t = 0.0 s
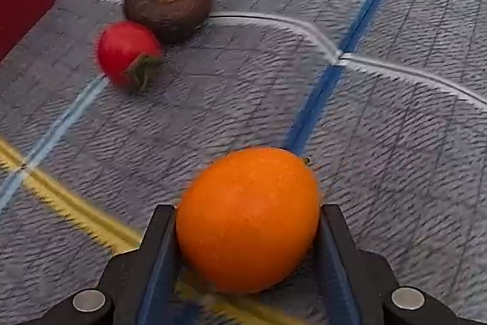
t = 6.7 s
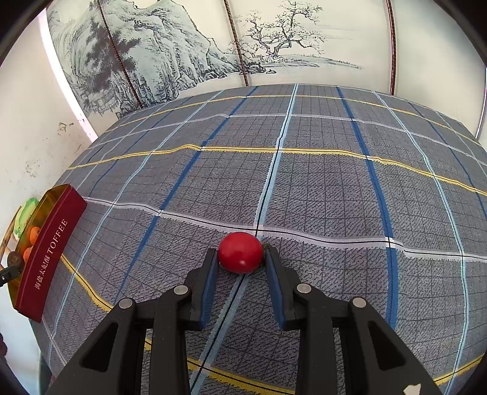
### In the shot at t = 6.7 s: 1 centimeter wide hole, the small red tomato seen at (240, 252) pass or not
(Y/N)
N

